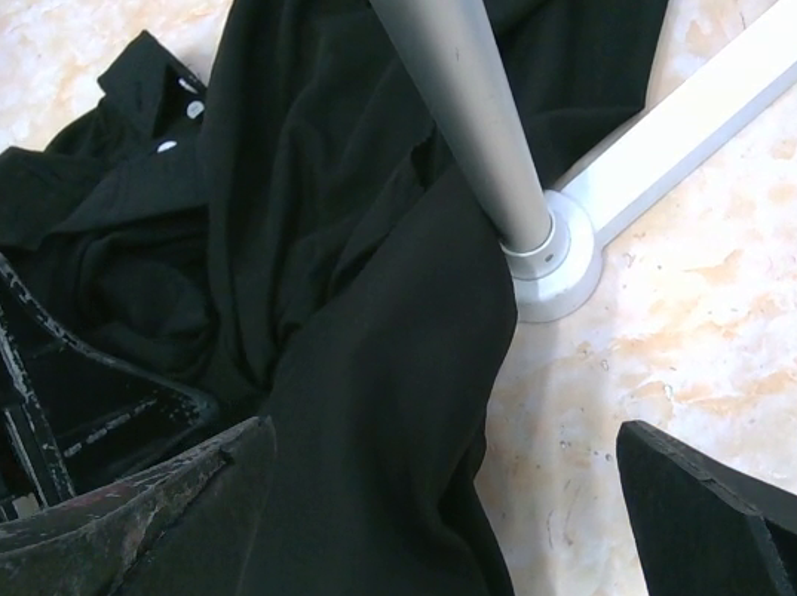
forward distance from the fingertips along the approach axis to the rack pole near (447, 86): 6.6 cm.
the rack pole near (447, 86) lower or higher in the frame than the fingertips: Higher.
